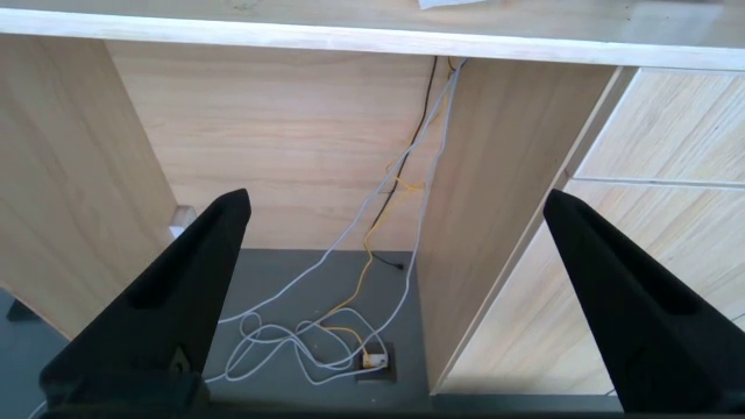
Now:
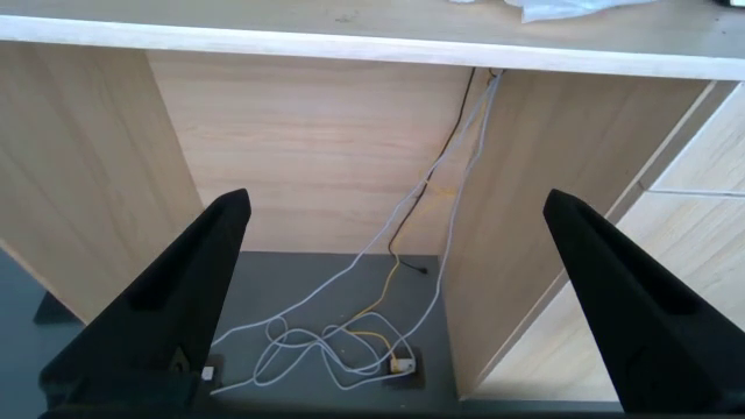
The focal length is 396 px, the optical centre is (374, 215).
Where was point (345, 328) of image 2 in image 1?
[318, 324]
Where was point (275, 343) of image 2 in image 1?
[248, 339]
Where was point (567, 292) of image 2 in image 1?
[512, 283]
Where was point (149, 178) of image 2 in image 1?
[113, 173]
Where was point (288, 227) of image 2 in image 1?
[263, 223]
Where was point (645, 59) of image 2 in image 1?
[526, 42]
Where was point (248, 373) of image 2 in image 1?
[220, 368]
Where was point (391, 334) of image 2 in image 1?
[364, 329]
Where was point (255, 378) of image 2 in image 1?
[227, 374]
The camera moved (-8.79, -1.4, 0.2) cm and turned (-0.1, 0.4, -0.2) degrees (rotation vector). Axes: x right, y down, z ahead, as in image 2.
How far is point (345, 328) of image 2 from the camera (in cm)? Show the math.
In image 1: (318, 324)
Lens distortion: small
Without the rotation = (318, 324) rotated by (0.1, -0.4, 0.2) degrees = (315, 323)
Shift in x = 315 - 345 = -30 px
Pixels from centre = 315 - 374 = -59 px
Depth = (focal length · move right - pixels from centre · move ahead) / shift = (396 · (-8.79) - (-59) · 0.2) / (-30) = (-3480.84 - (-11.8)) / (-30) = -3469.04 / (-30) = 115.6 cm
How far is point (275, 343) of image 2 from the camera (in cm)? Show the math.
In image 1: (248, 339)
Lens distortion: small
Without the rotation = (248, 339) rotated by (0.1, -0.4, 0.2) degrees = (245, 338)
Shift in x = 245 - 275 = -30 px
Pixels from centre = 245 - 374 = -129 px
Depth = (focal length · move right - pixels from centre · move ahead) / shift = (396 · (-8.79) - (-129) · 0.2) / (-30) = (-3480.84 - (-25.8)) / (-30) = -3455.04 / (-30) = 115.2 cm
